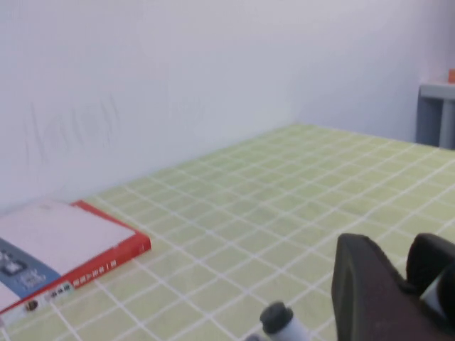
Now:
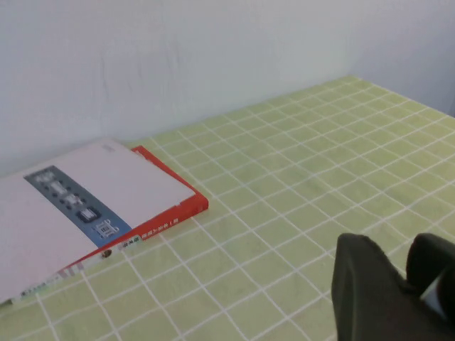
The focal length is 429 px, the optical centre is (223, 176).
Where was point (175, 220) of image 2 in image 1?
[113, 263]
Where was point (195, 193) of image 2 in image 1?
[135, 233]
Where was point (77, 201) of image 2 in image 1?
[3, 257]
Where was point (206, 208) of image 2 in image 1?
[149, 248]
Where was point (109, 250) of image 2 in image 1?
[34, 301]
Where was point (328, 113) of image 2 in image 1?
[276, 152]
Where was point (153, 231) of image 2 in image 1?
[86, 276]
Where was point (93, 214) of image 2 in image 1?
[19, 267]
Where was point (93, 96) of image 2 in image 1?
[25, 155]
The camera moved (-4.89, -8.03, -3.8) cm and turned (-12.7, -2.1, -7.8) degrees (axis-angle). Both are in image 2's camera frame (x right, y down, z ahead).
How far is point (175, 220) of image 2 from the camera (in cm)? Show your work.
In image 1: (113, 263)
Lens distortion: small
Without the rotation = (113, 263) rotated by (12.7, 2.1, 7.8) degrees = (127, 152)
Disparity in y = 152 - 220 = -68 px
Pixels from centre = 152 - 176 = -24 px
Depth = (focal length * move down - pixels from centre * move ahead) / disparity = (429 * (-8.03) - (-24) * (-3.8)) / (-68) = (-3444.87 - 91.2) / (-68) = -3536.07 / (-68) = 52.0 cm
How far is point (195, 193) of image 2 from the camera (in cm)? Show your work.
In image 1: (135, 233)
Lens distortion: small
Without the rotation = (135, 233) rotated by (12.7, 2.1, 7.8) degrees = (151, 126)
Disparity in y = 126 - 193 = -67 px
Pixels from centre = 126 - 176 = -50 px
Depth = (focal length * move down - pixels from centre * move ahead) / disparity = (429 * (-8.03) - (-50) * (-3.8)) / (-67) = (-3444.87 - 190) / (-67) = -3634.87 / (-67) = 54.3 cm
